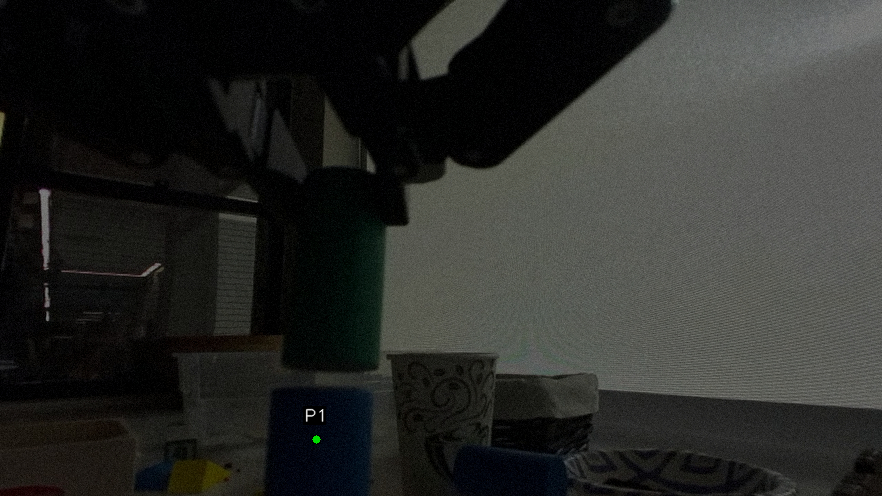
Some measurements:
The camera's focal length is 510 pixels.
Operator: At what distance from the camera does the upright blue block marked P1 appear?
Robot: 5.2 in
